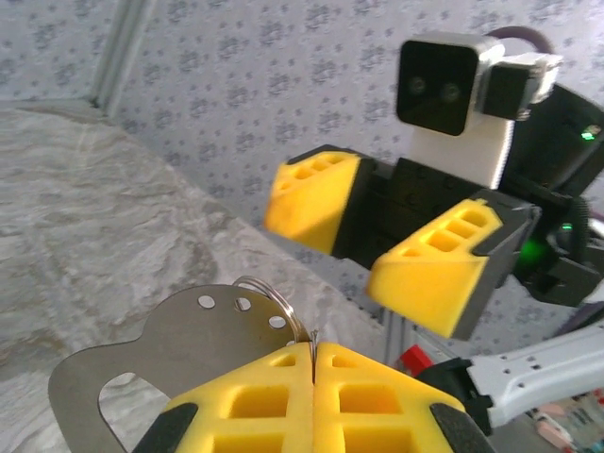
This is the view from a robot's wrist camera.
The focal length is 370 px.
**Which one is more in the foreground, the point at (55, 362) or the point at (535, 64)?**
the point at (535, 64)

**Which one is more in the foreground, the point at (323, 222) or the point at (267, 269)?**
the point at (323, 222)

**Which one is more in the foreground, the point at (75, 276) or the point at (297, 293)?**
the point at (75, 276)

